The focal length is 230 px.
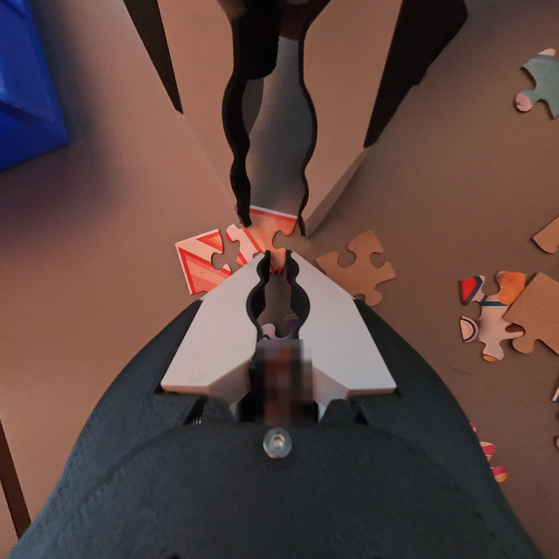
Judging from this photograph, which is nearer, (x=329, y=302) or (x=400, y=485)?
(x=400, y=485)

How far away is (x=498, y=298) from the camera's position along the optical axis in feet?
0.452

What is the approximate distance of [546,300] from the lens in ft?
0.434

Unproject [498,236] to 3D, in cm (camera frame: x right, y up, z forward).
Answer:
(12.7, 2.5, 13.5)

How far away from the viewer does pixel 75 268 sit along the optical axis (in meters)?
0.177

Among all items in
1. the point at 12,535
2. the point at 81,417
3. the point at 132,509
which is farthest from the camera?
the point at 12,535

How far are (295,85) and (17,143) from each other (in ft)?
0.601

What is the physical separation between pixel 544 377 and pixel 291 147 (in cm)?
20.5

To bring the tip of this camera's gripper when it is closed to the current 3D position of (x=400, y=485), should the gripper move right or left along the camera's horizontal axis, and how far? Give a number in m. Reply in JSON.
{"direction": "right", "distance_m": 0.022}

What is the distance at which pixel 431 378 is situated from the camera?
66mm

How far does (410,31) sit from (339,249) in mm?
99

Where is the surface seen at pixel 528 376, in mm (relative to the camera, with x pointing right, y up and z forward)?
(148, -57, 139)

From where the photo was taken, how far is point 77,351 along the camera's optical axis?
0.602ft

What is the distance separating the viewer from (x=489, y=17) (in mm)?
127

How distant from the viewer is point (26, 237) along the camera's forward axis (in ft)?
0.592

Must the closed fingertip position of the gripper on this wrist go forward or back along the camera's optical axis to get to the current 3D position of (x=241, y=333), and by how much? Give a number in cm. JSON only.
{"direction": "back", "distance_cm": 7.2}

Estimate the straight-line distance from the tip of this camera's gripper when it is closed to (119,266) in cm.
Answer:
11.9

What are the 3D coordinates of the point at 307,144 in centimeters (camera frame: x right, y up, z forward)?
(1.8, 8.4, 14.6)

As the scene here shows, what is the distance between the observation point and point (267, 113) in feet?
0.485

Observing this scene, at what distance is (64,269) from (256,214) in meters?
0.154

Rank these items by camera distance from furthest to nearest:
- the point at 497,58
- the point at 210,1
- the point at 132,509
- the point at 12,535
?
the point at 12,535 → the point at 497,58 → the point at 210,1 → the point at 132,509

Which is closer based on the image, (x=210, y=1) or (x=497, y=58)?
(x=210, y=1)

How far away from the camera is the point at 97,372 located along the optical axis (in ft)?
0.598

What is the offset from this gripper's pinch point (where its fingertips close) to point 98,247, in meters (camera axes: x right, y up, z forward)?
(-0.133, 0.008, 0.021)

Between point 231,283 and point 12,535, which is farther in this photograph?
point 12,535

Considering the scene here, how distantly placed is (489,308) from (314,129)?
0.466 feet
